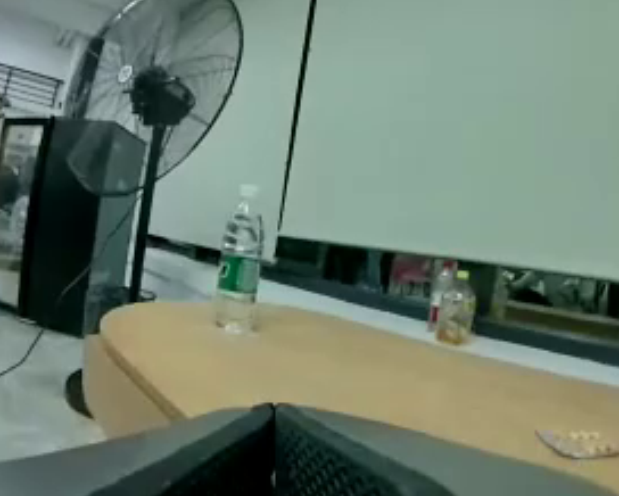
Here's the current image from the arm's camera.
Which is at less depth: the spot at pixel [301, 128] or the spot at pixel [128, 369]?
the spot at pixel [128, 369]
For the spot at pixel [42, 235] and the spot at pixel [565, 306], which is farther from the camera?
the spot at pixel [42, 235]
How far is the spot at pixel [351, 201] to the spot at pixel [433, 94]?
~0.50 metres
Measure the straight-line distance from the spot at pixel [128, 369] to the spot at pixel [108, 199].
~1.44 metres
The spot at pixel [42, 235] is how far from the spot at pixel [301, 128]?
~1.36 metres
